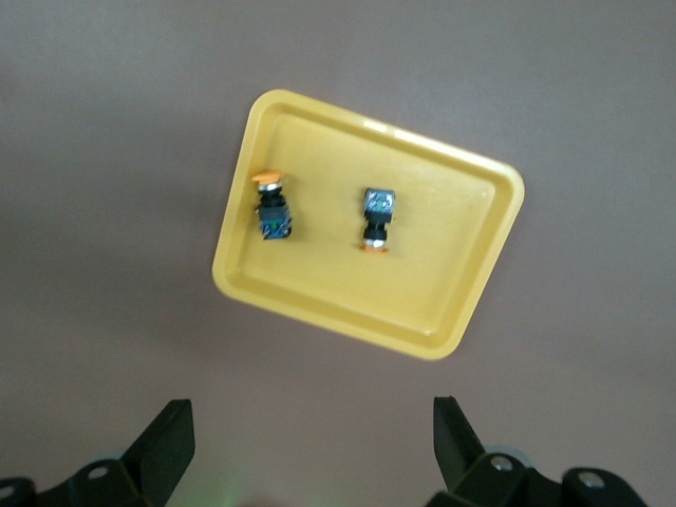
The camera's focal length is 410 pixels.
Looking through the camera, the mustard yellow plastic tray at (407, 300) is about 54.5cm away.
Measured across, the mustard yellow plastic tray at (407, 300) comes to 32.7cm.
